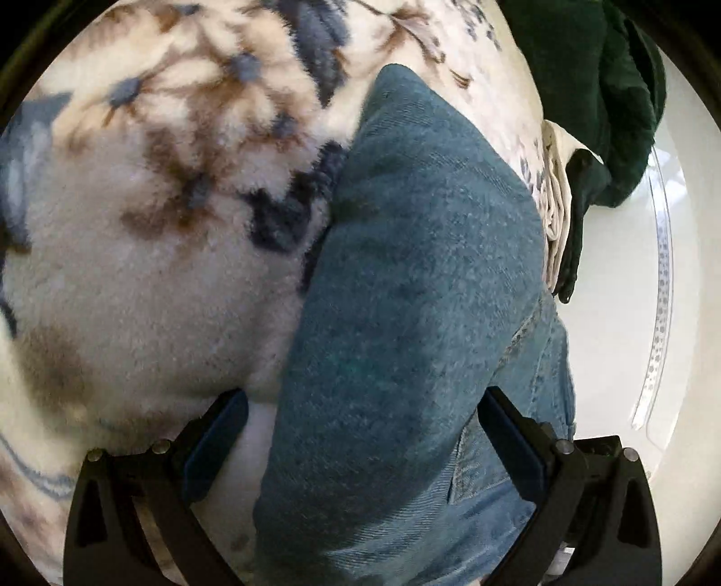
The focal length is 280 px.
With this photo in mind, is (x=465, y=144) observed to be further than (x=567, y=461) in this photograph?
Yes

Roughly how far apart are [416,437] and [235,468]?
7.5cm

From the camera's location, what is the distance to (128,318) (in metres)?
0.06

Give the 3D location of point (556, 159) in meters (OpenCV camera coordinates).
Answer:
(0.336, -0.254, 0.340)

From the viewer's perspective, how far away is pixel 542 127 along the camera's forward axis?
0.33 meters

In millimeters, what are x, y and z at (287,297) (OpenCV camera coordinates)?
(-27, -3, 97)

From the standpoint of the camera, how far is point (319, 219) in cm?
9.8

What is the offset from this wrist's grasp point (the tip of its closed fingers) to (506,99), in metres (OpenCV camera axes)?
(0.152, -0.253, 0.070)

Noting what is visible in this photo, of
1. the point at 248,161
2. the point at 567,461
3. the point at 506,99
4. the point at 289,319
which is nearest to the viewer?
the point at 567,461

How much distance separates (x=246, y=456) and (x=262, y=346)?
0.05 m

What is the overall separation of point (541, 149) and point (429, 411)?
1.496 feet

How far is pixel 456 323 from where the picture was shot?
8.0cm

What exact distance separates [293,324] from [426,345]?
5.1 centimetres

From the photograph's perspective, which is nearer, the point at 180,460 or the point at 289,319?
the point at 180,460

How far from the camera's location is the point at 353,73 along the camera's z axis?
0.09m

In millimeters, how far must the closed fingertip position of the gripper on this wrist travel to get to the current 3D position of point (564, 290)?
564

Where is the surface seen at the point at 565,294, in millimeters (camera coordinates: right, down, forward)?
(441, -24, 483)

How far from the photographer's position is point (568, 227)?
15.63 inches

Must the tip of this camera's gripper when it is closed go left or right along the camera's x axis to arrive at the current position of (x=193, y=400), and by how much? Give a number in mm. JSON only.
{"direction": "left", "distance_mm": 59}

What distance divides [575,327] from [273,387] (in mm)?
642

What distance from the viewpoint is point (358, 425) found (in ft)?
0.26

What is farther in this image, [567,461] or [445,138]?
[445,138]

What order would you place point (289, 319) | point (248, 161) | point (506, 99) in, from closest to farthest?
1. point (248, 161)
2. point (289, 319)
3. point (506, 99)

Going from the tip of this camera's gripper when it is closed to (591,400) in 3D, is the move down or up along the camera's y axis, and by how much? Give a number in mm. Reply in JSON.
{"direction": "down", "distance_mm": 175}

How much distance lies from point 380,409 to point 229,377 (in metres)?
0.05

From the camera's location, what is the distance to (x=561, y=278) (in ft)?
1.53

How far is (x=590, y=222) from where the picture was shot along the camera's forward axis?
0.48m
